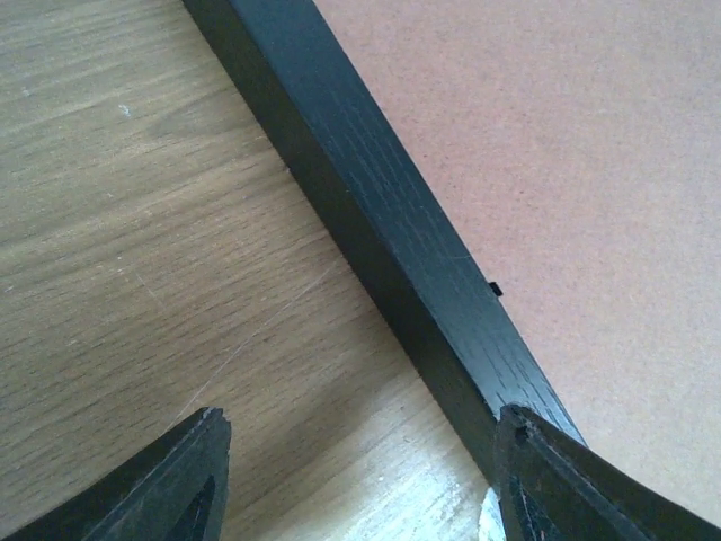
[request] From this vantage point, how far off is the spot at pixel (208, 125) in cm?
[reply] 11.4 centimeters.
[request] Distance, the spot at pixel (534, 27) to the spot at pixel (308, 315) in cm?
[reply] 13.0 centimeters.
[request] What distance separates the spot at pixel (178, 414) from the camera in cm?
[reply] 10.2 centimeters.
[request] How far does the spot at pixel (450, 153) lie from the point of view of this shot in cm?
[reply] 13.6 centimeters.
[request] Quick one: depth of the spot at pixel (24, 50) in cm?
[reply] 10.2 centimeters.
[request] Depth order question: does the spot at pixel (308, 315) come after the spot at pixel (619, 293) going away from the camera?
[reply] No.
[request] Find the distance between the spot at pixel (24, 50) and the spot at pixel (450, 153). Answer in cm.
[reply] 11.2 centimeters.
[request] From this vantage point, how far off is the spot at pixel (534, 27) in cm?
[reply] 15.5 centimeters.
